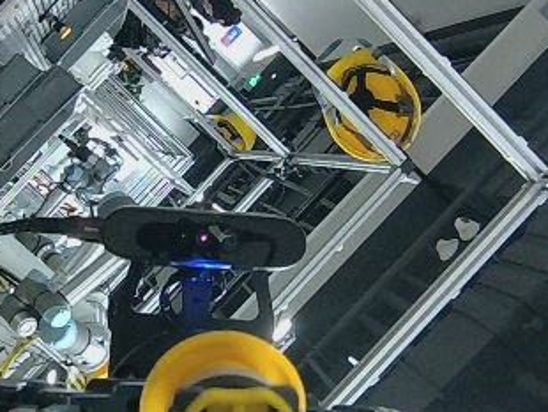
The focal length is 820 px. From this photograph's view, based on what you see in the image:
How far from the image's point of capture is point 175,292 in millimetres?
354

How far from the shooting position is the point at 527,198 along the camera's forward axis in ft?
4.426

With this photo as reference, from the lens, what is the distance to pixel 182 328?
13.16 inches

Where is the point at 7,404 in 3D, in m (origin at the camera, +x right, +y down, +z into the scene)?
(-0.082, 0.061, 0.243)

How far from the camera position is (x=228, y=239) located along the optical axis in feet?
1.116

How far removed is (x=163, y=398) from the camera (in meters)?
0.184

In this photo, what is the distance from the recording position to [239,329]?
12.30 inches

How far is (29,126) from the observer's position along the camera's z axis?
2066 millimetres

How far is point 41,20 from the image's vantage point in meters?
2.183

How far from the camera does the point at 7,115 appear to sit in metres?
2.057
